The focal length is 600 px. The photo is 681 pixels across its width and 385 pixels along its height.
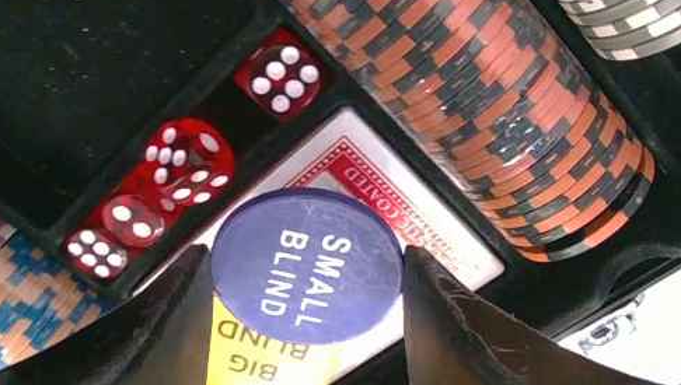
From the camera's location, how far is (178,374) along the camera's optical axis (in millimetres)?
99

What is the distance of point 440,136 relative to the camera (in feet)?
0.435

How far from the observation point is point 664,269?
0.508ft

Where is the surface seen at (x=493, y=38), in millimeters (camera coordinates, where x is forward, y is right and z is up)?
(121, 30, 31)

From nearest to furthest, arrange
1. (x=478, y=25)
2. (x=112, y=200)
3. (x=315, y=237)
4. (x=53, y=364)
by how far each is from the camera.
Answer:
(x=53, y=364) < (x=478, y=25) < (x=315, y=237) < (x=112, y=200)

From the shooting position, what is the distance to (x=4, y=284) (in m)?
0.164

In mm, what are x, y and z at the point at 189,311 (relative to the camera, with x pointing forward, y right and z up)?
(108, -27, -21)

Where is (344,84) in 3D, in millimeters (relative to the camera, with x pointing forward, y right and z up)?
(147, 1, 26)

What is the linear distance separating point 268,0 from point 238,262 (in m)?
0.062

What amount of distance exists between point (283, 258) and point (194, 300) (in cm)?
3.6

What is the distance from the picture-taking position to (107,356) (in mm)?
80

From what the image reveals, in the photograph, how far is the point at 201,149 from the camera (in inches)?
6.19

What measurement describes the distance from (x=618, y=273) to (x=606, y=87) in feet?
0.156

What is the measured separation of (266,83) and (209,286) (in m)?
0.050

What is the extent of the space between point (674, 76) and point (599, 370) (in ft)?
0.360

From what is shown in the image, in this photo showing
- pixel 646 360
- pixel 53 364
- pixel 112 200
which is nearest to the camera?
pixel 53 364

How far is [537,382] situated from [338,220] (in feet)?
0.256

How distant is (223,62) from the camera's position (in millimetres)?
149

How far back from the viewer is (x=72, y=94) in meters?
0.170

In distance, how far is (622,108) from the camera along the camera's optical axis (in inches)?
5.78

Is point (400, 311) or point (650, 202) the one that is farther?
point (400, 311)

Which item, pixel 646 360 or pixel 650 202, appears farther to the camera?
pixel 646 360

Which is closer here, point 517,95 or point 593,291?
point 517,95
